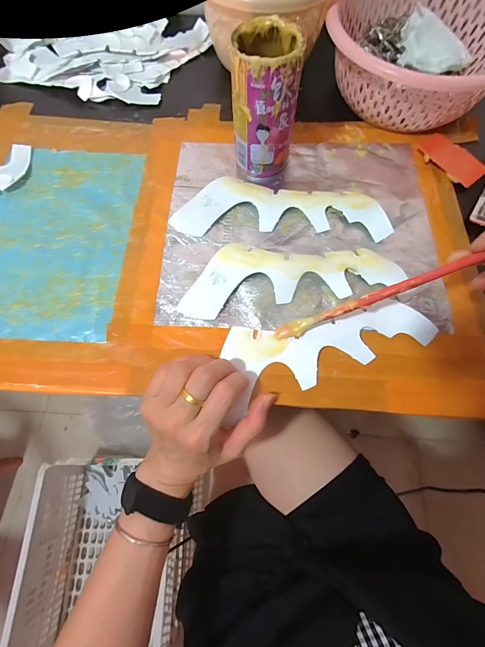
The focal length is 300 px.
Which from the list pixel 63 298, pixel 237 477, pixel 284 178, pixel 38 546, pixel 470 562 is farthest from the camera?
pixel 470 562

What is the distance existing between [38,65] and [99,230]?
0.288 metres

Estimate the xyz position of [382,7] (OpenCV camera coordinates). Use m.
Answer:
(0.184, -0.415, 0.396)

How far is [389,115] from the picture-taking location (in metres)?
0.357

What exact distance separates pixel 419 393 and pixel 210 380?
19.1 cm

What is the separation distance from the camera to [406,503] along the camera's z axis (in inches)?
33.87

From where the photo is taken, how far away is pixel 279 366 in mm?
277

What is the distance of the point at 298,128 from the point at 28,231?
0.347 metres

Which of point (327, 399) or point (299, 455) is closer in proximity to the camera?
point (327, 399)

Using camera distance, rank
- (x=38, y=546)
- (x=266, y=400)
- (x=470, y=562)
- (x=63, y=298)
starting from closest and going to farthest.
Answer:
(x=266, y=400) → (x=63, y=298) → (x=38, y=546) → (x=470, y=562)

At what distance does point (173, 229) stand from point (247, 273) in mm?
95

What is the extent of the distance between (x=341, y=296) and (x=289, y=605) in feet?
1.017

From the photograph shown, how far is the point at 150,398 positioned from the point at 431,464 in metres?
0.945

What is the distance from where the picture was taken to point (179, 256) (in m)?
0.314

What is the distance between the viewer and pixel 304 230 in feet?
1.080

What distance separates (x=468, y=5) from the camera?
375 millimetres

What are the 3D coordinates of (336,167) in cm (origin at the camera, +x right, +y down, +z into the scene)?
(11.2, -18.6, 35.9)

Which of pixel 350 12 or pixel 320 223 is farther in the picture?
pixel 350 12

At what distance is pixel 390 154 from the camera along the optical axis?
373 mm

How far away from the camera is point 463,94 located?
12.84 inches

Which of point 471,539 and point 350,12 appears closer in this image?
point 350,12

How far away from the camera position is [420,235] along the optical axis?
12.93 inches

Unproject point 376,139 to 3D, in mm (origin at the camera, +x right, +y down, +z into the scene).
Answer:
(169, -233, 381)
